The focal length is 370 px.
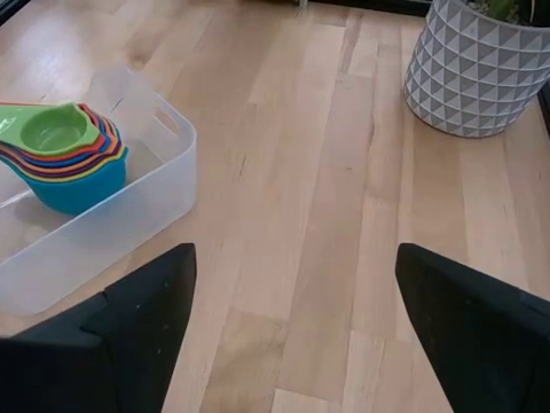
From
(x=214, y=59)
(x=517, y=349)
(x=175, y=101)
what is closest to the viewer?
(x=517, y=349)

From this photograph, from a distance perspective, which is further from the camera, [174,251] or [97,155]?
[97,155]

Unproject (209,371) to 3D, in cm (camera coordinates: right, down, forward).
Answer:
(-4.7, 11.5, 25.8)

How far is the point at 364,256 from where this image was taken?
1.054ft

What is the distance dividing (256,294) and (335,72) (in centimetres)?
30.8

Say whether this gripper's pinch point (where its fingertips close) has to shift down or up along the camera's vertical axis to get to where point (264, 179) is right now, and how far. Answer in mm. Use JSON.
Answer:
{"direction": "up", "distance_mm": 45}

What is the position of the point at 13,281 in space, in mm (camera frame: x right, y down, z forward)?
(-174, 50, 237)

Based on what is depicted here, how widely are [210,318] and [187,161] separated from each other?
0.122 m

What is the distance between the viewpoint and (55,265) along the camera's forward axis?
25.9cm

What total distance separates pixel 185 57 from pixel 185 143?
0.224 m

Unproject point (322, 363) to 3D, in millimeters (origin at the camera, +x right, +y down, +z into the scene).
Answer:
(34, 113, 269)

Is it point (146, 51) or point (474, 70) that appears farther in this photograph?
point (146, 51)

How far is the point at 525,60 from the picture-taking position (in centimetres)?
32.9

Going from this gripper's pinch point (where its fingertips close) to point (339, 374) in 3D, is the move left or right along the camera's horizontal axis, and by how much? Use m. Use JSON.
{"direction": "right", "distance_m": 0.039}

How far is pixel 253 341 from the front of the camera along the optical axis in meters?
0.274

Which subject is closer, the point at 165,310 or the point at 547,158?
the point at 165,310

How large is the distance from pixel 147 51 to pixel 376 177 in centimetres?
34.0

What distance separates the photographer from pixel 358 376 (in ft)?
0.867

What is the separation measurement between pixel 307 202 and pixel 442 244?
12.5 centimetres

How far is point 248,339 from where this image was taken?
275 mm

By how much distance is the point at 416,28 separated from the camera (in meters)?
0.535

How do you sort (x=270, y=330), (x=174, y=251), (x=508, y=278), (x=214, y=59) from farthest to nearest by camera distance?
1. (x=214, y=59)
2. (x=508, y=278)
3. (x=270, y=330)
4. (x=174, y=251)

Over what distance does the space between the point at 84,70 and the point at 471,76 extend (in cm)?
44.1

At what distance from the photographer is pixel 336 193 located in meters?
0.360

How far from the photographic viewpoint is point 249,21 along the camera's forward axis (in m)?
0.530

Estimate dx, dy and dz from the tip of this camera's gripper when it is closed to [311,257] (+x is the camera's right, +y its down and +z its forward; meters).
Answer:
(0.024, 0.026, 0.209)

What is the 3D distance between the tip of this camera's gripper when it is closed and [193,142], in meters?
0.196
